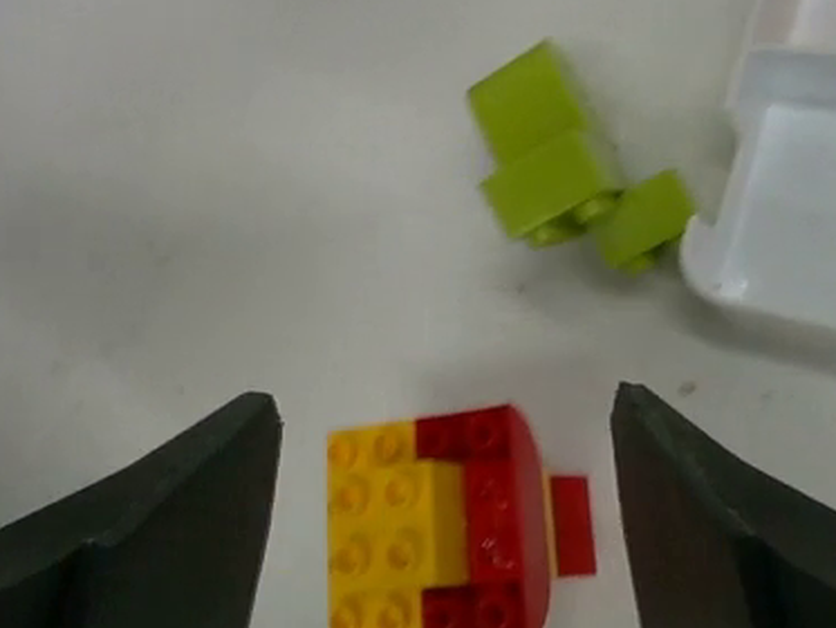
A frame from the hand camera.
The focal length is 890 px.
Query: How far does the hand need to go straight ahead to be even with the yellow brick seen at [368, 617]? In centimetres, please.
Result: 0.8 cm.
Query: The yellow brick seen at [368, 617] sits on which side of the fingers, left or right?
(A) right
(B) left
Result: (B)
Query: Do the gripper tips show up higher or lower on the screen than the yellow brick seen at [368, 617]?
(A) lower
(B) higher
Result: (B)
